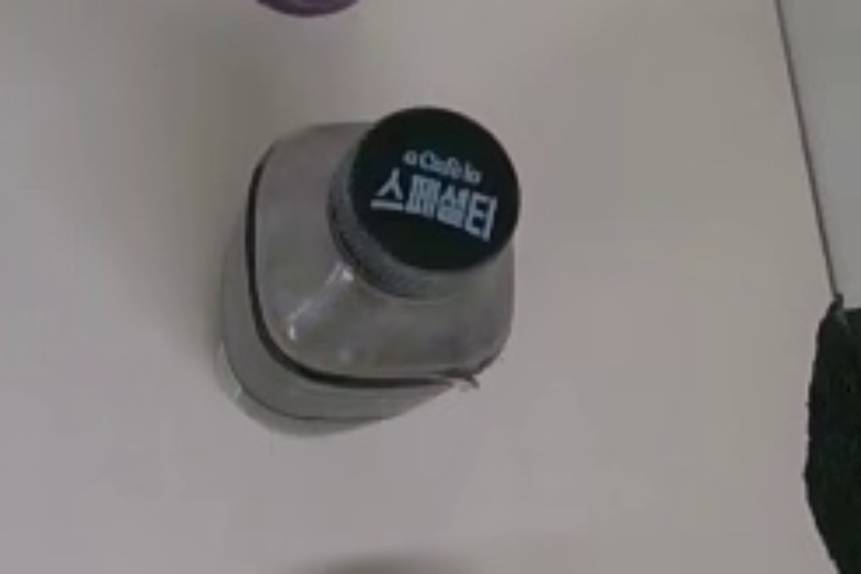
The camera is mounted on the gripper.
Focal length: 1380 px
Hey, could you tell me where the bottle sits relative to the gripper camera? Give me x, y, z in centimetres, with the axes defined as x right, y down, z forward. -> [-1.5, 0.4, 29.9]
